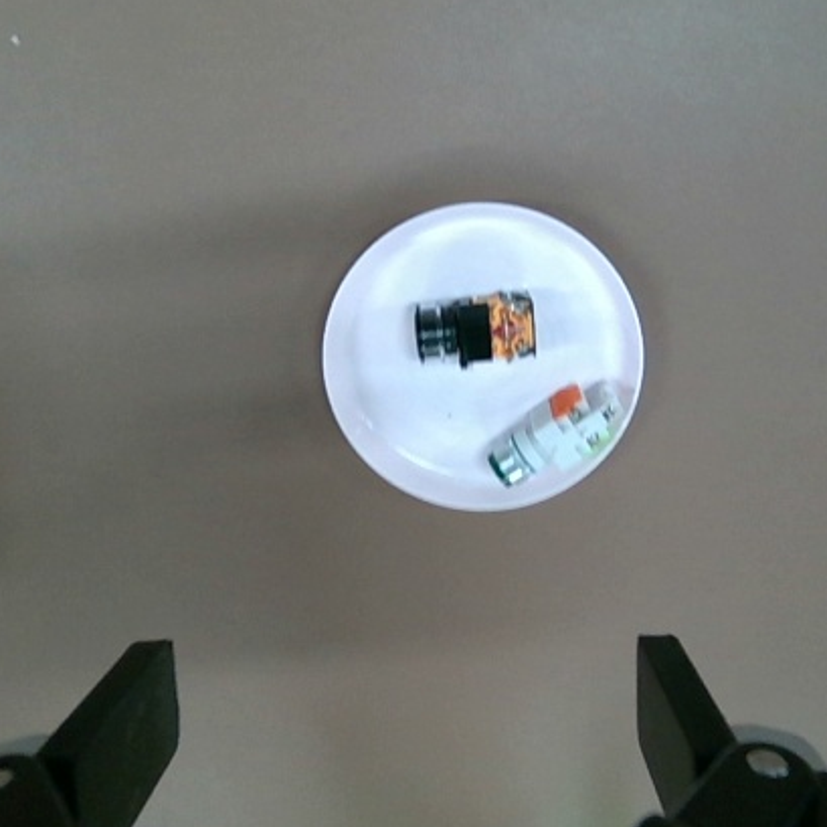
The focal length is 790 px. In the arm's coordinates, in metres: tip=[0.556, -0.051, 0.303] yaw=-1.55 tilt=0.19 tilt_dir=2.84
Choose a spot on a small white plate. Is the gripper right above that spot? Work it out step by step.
Small white plate: pixel (393, 431)
Spot straight below the gripper: (463, 327)
Offset right in the picture ≈ -0.045 m
Offset up in the picture ≈ -0.072 m
Picture right, in the arm's axes = (cos(yaw), sin(yaw)) = (cos(-1.55), sin(-1.55)) = (0.021, -1.000)
Picture up, in the arm's axes = (-sin(yaw), cos(yaw)) = (1.000, 0.021)
Move = offset right · picture right + offset up · picture up = -0.045 · (0.021, -1.000) + (-0.072) · (1.000, 0.021) = (-0.073, 0.043) m
Goal = tip + move = (0.556, -0.051) + (-0.073, 0.043) = (0.483, -0.008) m
Distance to move = √((-0.073)² + 0.043²) = 0.085 m
Lined up (within 0.02 m)? 0.085 ≥ 0.02, so no
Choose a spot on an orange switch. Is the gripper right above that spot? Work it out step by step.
Orange switch: pixel (482, 334)
Spot straight below the gripper: (463, 327)
Offset right in the picture ≈ 0.011 m
Offset up in the picture ≈ -0.004 m
Picture right, in the arm's axes = (cos(yaw), sin(yaw)) = (cos(-1.55), sin(-1.55)) = (0.021, -1.000)
Picture up, in the arm's axes = (-sin(yaw), cos(yaw)) = (1.000, 0.021)
Move = offset right · picture right + offset up · picture up = 0.011 · (0.021, -1.000) + (-0.004) · (1.000, 0.021) = (-0.004, -0.011) m
Goal = tip + move = (0.556, -0.051) + (-0.004, -0.011) = (0.552, -0.062) m
Distance to move = √((-0.004)² + (-0.011)²) = 0.012 m
Lined up (within 0.02 m)? 0.012 < 0.02, so yes
